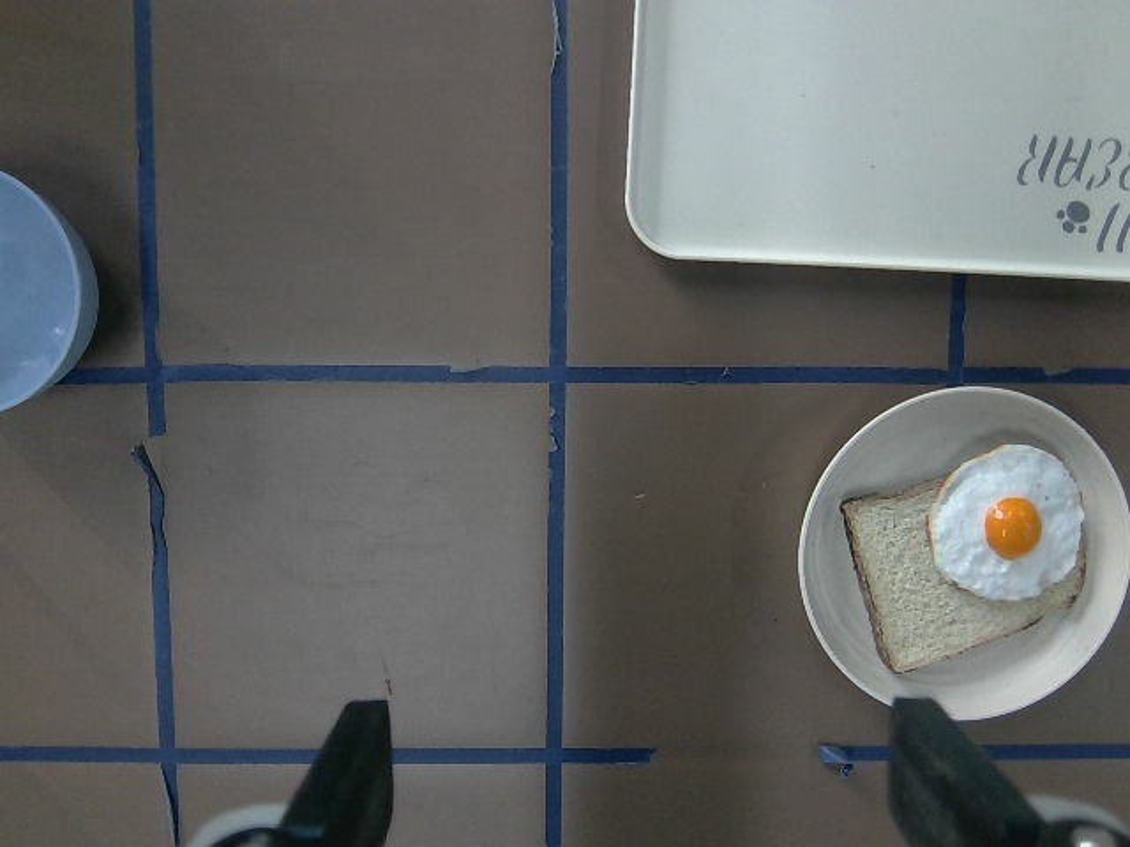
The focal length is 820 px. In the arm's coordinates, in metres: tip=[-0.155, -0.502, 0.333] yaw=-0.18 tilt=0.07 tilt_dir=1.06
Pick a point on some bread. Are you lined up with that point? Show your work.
Bread: at (927, 618)
Spot straight below the gripper: (582, 497)
Offset right in the picture: about 0.205 m
Offset up in the picture: about -0.075 m
Picture right, in the arm's axes = (cos(yaw), sin(yaw)) = (cos(-0.18), sin(-0.18)) = (0.984, -0.179)
Picture up, in the arm's axes = (-sin(yaw), cos(yaw)) = (0.179, 0.984)
Move = offset right * picture right + offset up * picture up = 0.205 * (0.984, -0.179) + (-0.075) * (0.179, 0.984) = (0.188, -0.110) m
New position = tip + move = (-0.155, -0.502) + (0.188, -0.110) = (0.033, -0.612) m
Length of the move = sqrt(0.188^2 + (-0.110)^2) = 0.218 m
Lined up (within 0.02 m)? 0.218 >= 0.02, so no
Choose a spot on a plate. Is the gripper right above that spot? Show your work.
Plate: at (920, 440)
Spot straight below the gripper: (582, 497)
Offset right in the picture: about 0.203 m
Offset up in the picture: about 0.031 m
Picture right, in the arm's axes = (cos(yaw), sin(yaw)) = (cos(-0.18), sin(-0.18)) = (0.984, -0.179)
Picture up, in the arm's axes = (-sin(yaw), cos(yaw)) = (0.179, 0.984)
Move = offset right * picture right + offset up * picture up = 0.203 * (0.984, -0.179) + 0.031 * (0.179, 0.984) = (0.205, -0.006) m
New position = tip + move = (-0.155, -0.502) + (0.205, -0.006) = (0.050, -0.508) m
Length of the move = sqrt(0.205^2 + (-0.006)^2) = 0.205 m
Lined up (within 0.02 m)? 0.205 >= 0.02, so no
